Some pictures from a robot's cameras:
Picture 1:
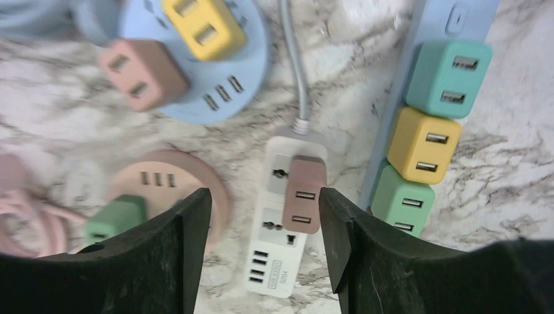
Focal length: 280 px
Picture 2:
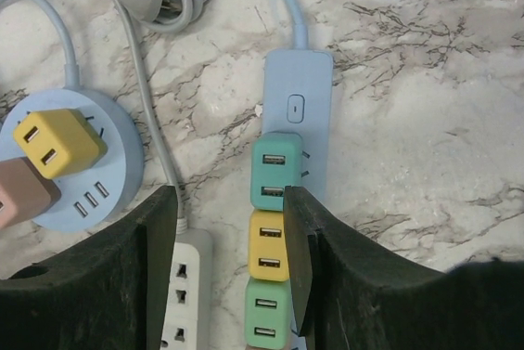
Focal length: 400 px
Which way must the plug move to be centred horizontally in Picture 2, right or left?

right

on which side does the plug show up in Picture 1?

right

